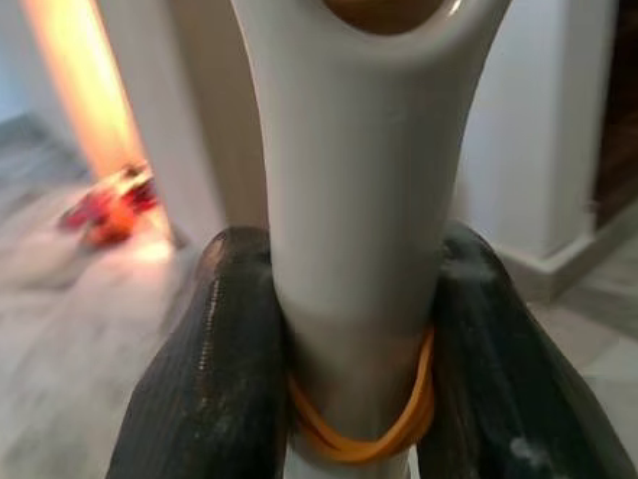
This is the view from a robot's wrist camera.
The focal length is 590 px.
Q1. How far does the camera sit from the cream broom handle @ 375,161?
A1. approximately 5.9 cm

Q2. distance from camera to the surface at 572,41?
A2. approximately 92.5 cm

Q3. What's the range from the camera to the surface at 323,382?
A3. approximately 7.4 cm

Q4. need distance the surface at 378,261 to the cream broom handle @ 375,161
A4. approximately 1.1 cm

